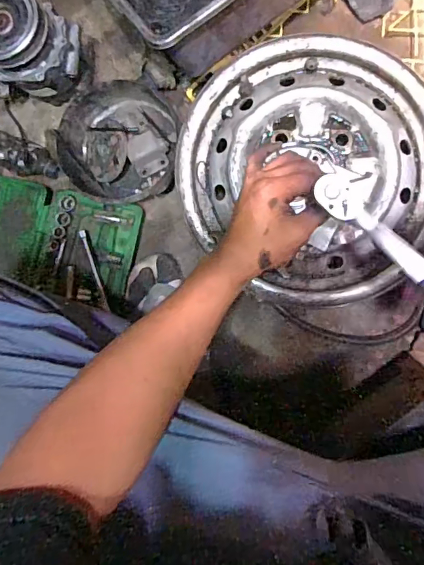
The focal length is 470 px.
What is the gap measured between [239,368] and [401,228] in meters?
0.316

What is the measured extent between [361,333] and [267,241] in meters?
0.383

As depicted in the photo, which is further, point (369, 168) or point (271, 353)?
point (271, 353)

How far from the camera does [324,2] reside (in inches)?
28.02

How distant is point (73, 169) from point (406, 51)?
1.845 feet

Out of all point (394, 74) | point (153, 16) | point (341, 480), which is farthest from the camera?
point (153, 16)

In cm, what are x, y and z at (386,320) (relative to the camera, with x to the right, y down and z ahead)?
(26.9, 5.3, 73.6)

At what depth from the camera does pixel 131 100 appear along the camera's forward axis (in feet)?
2.502

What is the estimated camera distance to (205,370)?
746 mm

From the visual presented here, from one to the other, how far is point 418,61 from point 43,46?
57.8 centimetres

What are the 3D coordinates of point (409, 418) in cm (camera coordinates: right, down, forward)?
(21.7, 14.5, 54.6)

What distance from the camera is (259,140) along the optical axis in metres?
0.622

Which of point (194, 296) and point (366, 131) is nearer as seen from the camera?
point (194, 296)

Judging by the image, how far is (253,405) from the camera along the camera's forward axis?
74.3cm

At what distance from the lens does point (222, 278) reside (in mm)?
427

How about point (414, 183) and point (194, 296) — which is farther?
point (414, 183)

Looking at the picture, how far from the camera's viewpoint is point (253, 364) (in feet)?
2.453

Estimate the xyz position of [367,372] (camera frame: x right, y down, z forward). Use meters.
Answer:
(0.235, 0.129, 0.737)

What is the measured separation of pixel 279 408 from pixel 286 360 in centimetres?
6.8

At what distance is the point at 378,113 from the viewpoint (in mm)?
586

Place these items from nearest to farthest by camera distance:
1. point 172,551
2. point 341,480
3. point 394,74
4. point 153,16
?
point 172,551
point 341,480
point 394,74
point 153,16

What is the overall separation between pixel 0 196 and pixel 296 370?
0.559m

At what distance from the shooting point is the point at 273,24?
2.343ft
